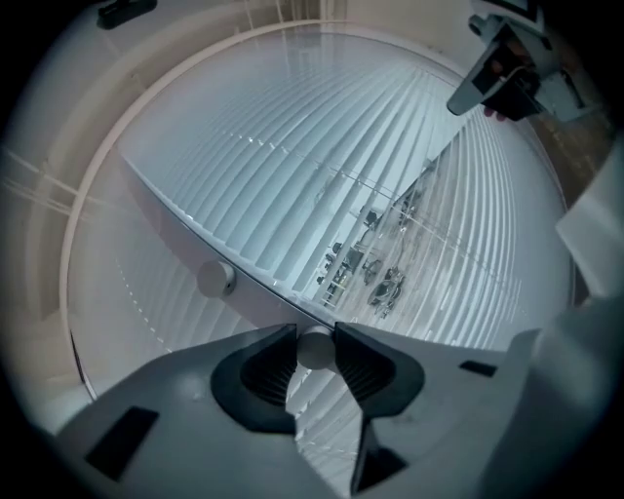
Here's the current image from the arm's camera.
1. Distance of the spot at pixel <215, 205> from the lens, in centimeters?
16.3 cm.
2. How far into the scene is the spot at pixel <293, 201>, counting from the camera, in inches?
6.4 in.
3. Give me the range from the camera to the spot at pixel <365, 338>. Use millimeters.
67 mm.
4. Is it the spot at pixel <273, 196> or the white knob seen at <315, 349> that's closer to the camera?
The white knob seen at <315, 349>.
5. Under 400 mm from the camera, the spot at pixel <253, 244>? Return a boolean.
True
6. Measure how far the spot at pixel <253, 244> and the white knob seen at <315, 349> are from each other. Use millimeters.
120 mm.
